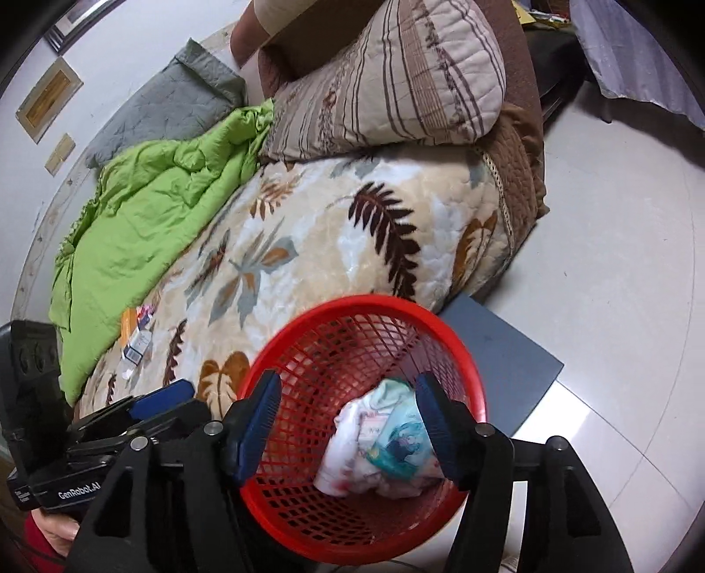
In camera coordinates, the green quilt at pixel [146, 212] has a depth of 639 mm.
The front-to-back separation from the leaf-print blanket at pixel [309, 238] back to pixel [531, 298] is 243 mm.
Straight-line distance, the leaf-print blanket at pixel [309, 238] to the green quilt at pixel [146, 212]: 701 mm.
